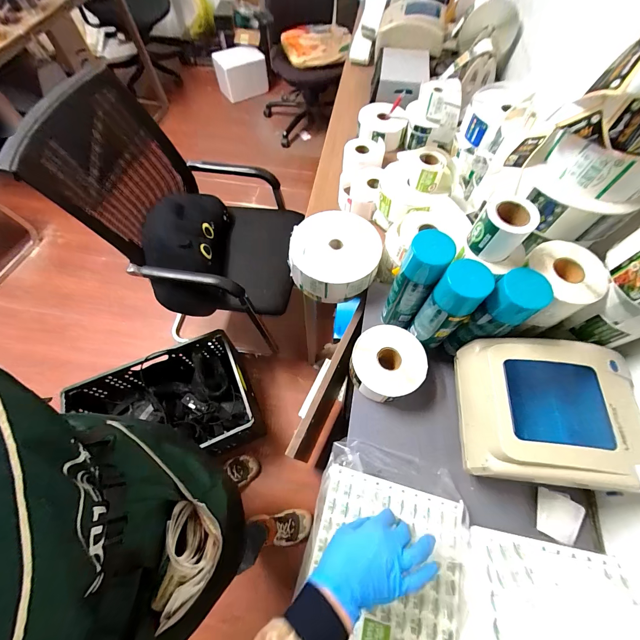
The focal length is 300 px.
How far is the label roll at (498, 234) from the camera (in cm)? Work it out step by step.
Opposite edges: (526, 200), (474, 256)
Physical size ≈ 10.5 cm
Apparent size = √((526 - 474)² + (256 - 200)²) = 76 px
Depth = focal length × physical size / apparent size = 300 × 10.5 / 76 = 41.4 cm
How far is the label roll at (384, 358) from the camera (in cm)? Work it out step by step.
Opposite edges: (383, 324), (383, 402)
Physical size ≈ 14.8 cm
Apparent size = 402 - 324 = 78 px
Depth = focal length × physical size / apparent size = 300 × 14.8 / 78 = 56.9 cm
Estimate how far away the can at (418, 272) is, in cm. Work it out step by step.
Opposite edges: (440, 230), (390, 325)
Physical size ≈ 18.3 cm
Apparent size = √((440 - 390)² + (325 - 230)²) = 107 px
Depth = focal length × physical size / apparent size = 300 × 18.3 / 107 = 51.3 cm
